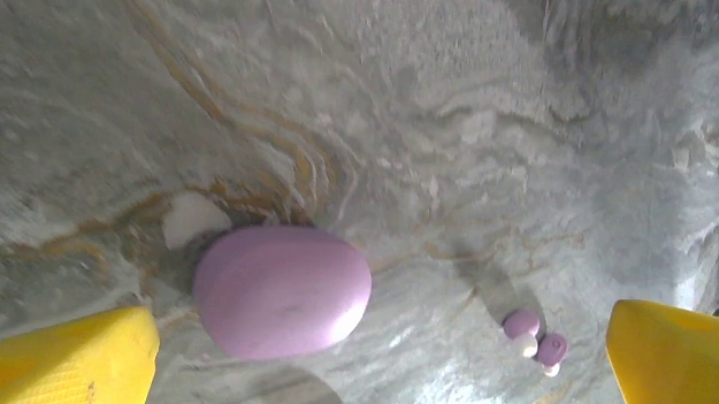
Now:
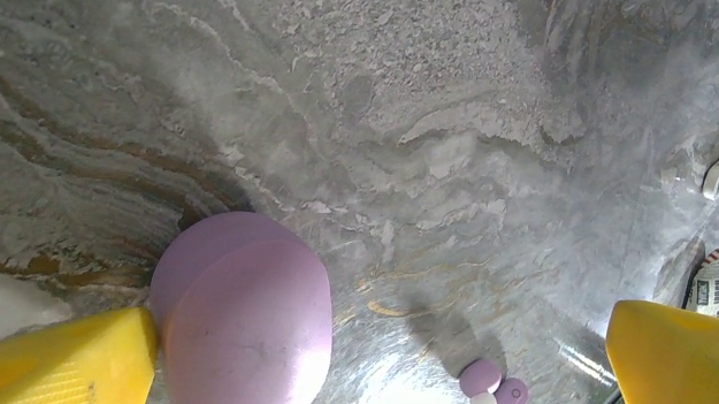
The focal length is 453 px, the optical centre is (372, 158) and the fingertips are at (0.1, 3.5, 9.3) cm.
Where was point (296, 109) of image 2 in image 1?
[365, 90]
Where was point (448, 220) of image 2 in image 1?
[480, 180]
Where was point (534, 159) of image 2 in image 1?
[547, 133]
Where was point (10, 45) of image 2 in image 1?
[206, 49]
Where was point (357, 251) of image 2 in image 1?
[412, 199]
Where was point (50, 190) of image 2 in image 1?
[222, 138]
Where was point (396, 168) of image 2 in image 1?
[436, 135]
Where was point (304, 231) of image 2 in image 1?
[373, 180]
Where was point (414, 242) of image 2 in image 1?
[455, 196]
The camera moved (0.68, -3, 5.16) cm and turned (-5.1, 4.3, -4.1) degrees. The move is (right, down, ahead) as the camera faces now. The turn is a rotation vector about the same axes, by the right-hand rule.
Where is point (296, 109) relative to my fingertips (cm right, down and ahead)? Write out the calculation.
Match in image 1: (365, 90)
Lens distortion: small
With the camera's turn undone = (365, 90) rotated by (5.1, -4.3, 4.1) degrees = (337, 46)
Parallax in y = 46 - 109 = -63 px
Pixels from centre = 46 - 158 = -112 px
Depth = (focal length · move down - pixels from centre · move ahead) / parallax = (453 · (-3) - (-112) · 5.16) / (-63) = (-1359 - (-577.92)) / (-63) = -781.08 / (-63) = 12.4 cm
Right of the camera = (x - centre x) · depth / focal length = (296 - 372) · 12.4 / 453 = -2.1 cm
Down from the camera = (y - centre y) · depth / focal length = (109 - 158) · 12.4 / 453 = -1.3 cm
From the fingertips = (right, down, depth) - fingertips = (-2.1, -1.3, 12.4) - (0.1, 3.5, 9.3) = (-2.2, -4.8, 3.1) cm
If I closed now, would that point be between the fingertips? no
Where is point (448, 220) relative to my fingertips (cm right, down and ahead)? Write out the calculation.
Match in image 1: (480, 180)
Lens distortion: small
With the camera's turn undone = (480, 180) rotated by (5.1, -4.3, 4.1) degrees = (444, 146)
Parallax in y = 146 - 220 = -74 px
Pixels from centre = 146 - 158 = -12 px
Depth = (focal length · move down - pixels from centre · move ahead) / parallax = (453 · (-3) - (-12) · 5.16) / (-74) = (-1359 - (-61.92)) / (-74) = -1297.08 / (-74) = 17.5 cm
Right of the camera = (x - centre x) · depth / focal length = (448 - 372) · 17.5 / 453 = 2.9 cm
Down from the camera = (y - centre y) · depth / focal length = (220 - 158) · 17.5 / 453 = 2.4 cm
From the fingertips = (right, down, depth) - fingertips = (2.9, 2.4, 17.5) - (0.1, 3.5, 9.3) = (2.8, -1.1, 8.2) cm
If I closed now, would that point be between the fingertips? no
